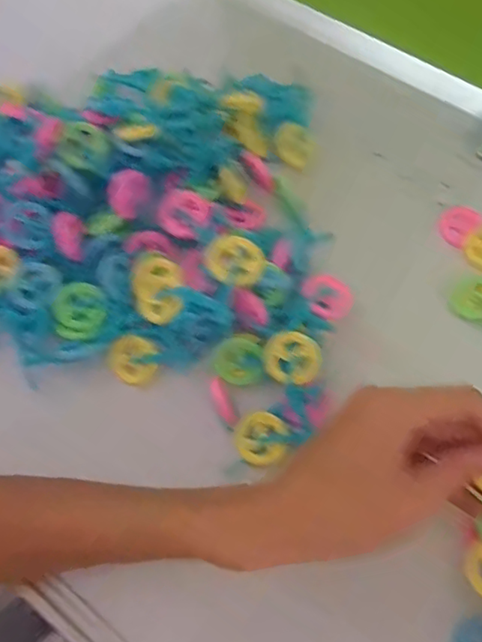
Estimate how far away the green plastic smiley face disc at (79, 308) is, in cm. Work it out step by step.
Opposite edges: (79, 282), (79, 341)
True size ≈ 3.8 cm
Apparent size = 341 − 282 = 59 px
Focal length ≈ 600 px
Distance from the camera = focal length × true size / apparent size = 600 × 3.8 / 59 = 38.6 cm
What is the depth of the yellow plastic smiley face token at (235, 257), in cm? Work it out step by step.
Opposite edges: (204, 260), (267, 260)
True size ≈ 3.6 cm
Apparent size = 267 − 204 = 63 px
Distance from the camera = focal length × true size / apparent size = 600 × 3.6 / 63 = 34.3 cm
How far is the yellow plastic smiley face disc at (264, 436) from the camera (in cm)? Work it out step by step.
Opposite edges: (261, 411), (261, 468)
True size ≈ 3.3 cm
Apparent size = 468 − 411 = 57 px
Distance from the camera = focal length × true size / apparent size = 600 × 3.3 / 57 = 34.7 cm
